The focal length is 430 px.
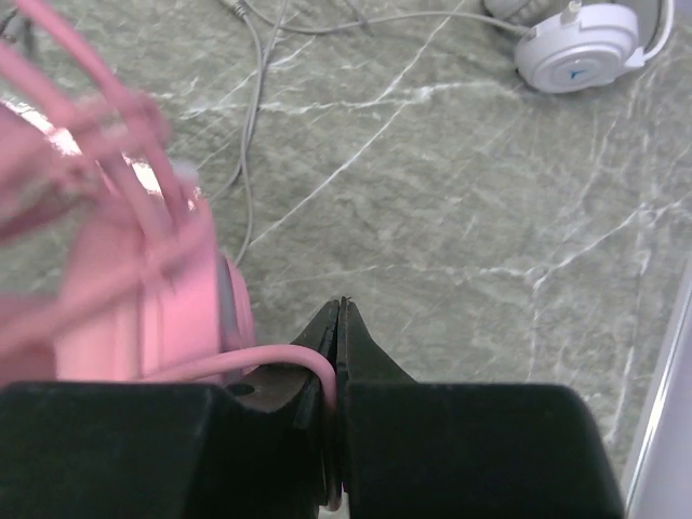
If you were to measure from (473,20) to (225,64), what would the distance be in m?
0.246

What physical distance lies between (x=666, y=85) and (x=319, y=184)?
0.434 m

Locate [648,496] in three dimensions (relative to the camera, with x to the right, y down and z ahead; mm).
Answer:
(333, 271, 476)

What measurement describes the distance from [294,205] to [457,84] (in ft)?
0.658

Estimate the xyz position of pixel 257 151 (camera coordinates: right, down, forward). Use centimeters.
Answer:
(-7.9, -8.7, 35.1)

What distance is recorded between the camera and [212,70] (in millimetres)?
343

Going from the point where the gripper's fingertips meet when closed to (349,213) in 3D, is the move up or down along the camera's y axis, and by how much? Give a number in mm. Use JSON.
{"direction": "up", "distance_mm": 56}

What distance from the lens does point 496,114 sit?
16.51 inches

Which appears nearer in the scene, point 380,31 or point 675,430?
point 380,31

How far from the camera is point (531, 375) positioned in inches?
16.48

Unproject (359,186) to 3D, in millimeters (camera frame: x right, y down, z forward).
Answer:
(5, -62, 375)

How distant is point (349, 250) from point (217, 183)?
4.80 inches

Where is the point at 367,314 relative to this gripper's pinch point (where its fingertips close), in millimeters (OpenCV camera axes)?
(17, 31, 223)

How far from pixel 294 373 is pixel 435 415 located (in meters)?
0.057

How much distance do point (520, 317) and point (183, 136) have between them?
34.7cm

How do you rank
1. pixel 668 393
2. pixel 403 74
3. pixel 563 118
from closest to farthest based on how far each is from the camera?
pixel 403 74, pixel 563 118, pixel 668 393

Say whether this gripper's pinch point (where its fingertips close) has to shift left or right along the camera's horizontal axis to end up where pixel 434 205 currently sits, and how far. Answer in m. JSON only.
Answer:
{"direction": "right", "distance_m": 0.080}

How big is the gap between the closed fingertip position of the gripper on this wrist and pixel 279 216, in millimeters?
218

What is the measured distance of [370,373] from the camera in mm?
84

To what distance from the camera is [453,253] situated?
0.399 meters

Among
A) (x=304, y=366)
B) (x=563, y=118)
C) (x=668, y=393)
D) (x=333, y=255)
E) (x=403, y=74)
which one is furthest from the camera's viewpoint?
(x=668, y=393)

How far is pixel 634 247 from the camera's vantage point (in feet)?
1.524

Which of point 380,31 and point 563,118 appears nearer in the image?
point 380,31

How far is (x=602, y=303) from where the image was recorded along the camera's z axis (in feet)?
1.471

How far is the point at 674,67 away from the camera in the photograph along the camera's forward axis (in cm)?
49.3

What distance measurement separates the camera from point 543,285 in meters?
0.427

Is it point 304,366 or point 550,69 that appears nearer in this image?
point 304,366
